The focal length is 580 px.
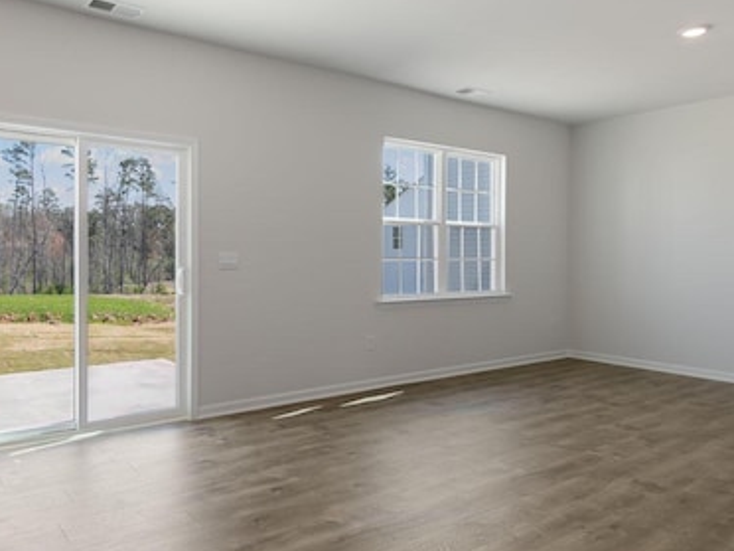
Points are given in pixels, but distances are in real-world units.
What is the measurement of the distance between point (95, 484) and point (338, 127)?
3.50 m

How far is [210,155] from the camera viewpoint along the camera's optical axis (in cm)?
424

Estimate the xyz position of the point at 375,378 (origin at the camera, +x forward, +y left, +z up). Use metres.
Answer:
(5.47, -0.05, -0.94)

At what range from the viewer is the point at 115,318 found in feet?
12.7

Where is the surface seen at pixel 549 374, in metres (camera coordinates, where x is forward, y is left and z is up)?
(6.45, -1.82, -1.01)

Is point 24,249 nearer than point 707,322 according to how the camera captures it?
Yes

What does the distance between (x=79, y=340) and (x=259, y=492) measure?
1.69 m

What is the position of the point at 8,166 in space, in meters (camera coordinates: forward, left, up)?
(3.38, 2.28, 0.70)

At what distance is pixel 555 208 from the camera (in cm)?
745

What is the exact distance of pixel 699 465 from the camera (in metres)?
3.81

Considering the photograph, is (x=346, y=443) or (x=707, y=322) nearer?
(x=346, y=443)

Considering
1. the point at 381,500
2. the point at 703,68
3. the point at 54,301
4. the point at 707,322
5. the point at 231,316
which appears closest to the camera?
the point at 381,500

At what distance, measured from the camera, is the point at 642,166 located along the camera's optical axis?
7.00m

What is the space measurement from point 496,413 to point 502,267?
2459mm

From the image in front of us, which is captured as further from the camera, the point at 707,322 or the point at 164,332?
the point at 707,322

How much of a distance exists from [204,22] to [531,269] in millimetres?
4736

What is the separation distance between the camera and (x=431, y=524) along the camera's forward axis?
274cm

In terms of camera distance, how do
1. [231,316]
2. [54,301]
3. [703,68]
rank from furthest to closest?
[703,68] > [231,316] > [54,301]

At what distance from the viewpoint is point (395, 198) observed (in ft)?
19.1

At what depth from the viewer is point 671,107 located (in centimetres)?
676

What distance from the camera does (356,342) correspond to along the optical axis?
17.3 feet

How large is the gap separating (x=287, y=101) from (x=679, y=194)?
439 cm

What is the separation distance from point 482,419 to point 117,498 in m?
2.74
